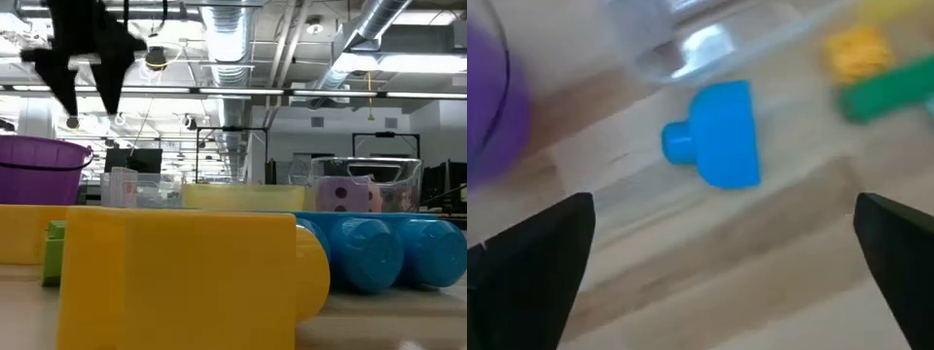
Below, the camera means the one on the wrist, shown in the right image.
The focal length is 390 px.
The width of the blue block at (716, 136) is 5.8 cm.
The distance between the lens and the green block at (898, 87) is 22.8 cm.
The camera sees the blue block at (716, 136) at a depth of 23.5 cm.
